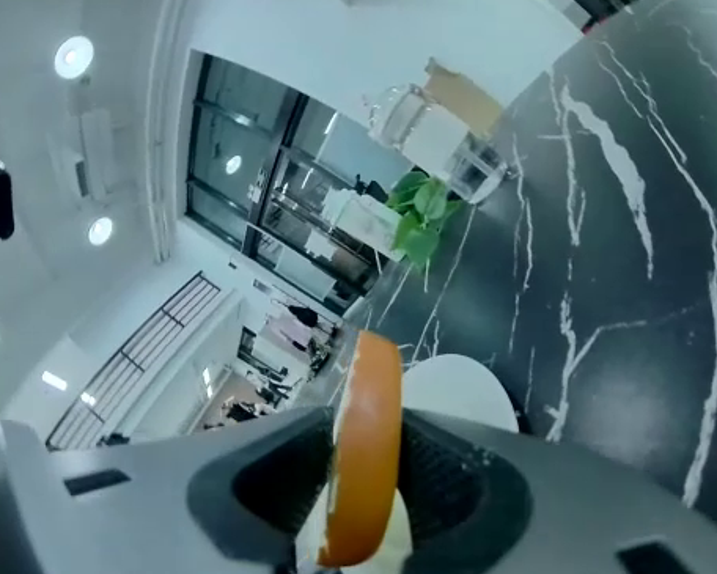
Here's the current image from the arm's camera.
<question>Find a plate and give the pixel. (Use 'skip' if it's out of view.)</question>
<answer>469,392</answer>
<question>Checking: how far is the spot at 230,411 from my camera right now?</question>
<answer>438.5 cm</answer>
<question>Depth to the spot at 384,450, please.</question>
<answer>7.6 cm</answer>
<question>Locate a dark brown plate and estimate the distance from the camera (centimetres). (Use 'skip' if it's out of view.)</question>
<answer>skip</answer>
